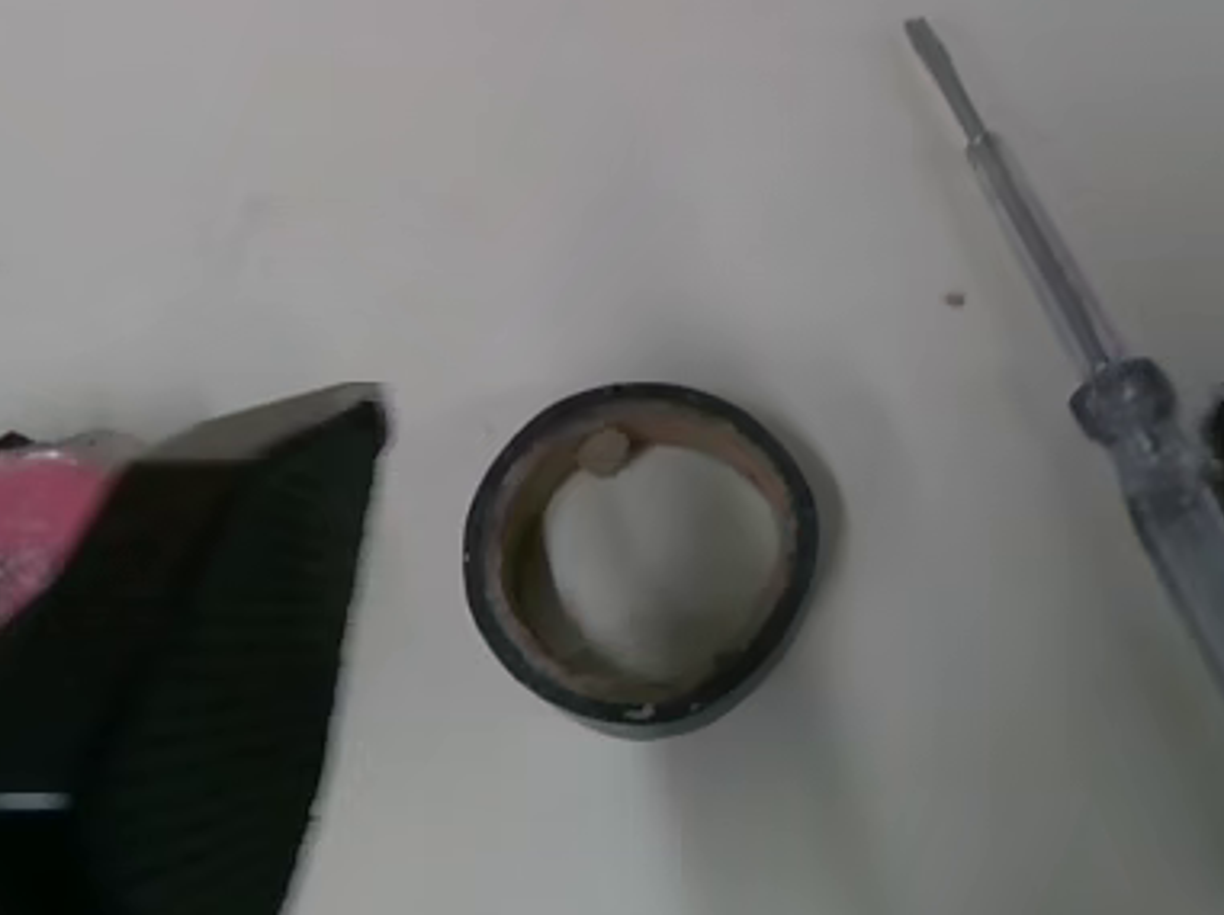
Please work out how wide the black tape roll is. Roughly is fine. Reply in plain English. Maybe 4 cm.
